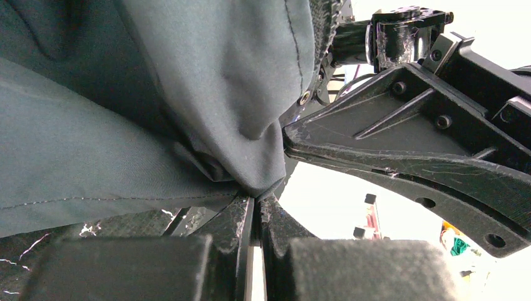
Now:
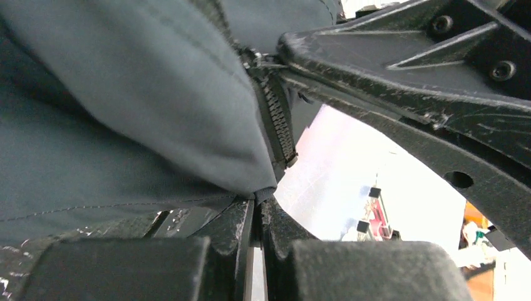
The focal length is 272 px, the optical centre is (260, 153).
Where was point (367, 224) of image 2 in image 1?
[362, 230]
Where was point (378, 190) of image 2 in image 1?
[373, 197]
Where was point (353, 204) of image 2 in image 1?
[351, 210]
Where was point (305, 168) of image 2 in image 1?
[311, 173]
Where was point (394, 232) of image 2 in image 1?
[385, 239]
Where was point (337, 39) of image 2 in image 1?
moved
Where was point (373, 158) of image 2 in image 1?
hidden
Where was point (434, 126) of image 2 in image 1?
moved
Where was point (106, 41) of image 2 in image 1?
out of view
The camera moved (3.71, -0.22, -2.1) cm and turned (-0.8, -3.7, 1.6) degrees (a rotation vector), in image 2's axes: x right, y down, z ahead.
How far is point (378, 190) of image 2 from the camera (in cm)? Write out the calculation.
In image 1: (373, 197)
Lens distortion: small
Without the rotation = (373, 197) rotated by (0.8, 3.7, -1.6) degrees = (395, 191)
Parallax in x = 395 - 378 = 17 px
Pixels from centre = 395 - 260 = 135 px
Depth = (focal length * move right - pixels from centre * move ahead) / parallax = (272 * 3.71 - 135 * (-2.1)) / 17 = (1009.12 - (-283.5)) / 17 = 1292.62 / 17 = 76.0 cm
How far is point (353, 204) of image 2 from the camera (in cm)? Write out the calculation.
In image 1: (351, 210)
Lens distortion: small
Without the rotation = (351, 210) rotated by (0.8, 3.7, -1.6) degrees = (372, 205)
Parallax in x = 372 - 353 = 19 px
Pixels from centre = 372 - 260 = 112 px
Depth = (focal length * move right - pixels from centre * move ahead) / parallax = (272 * 3.71 - 112 * (-2.1)) / 19 = (1009.12 - (-235.2)) / 19 = 1244.32 / 19 = 65.5 cm
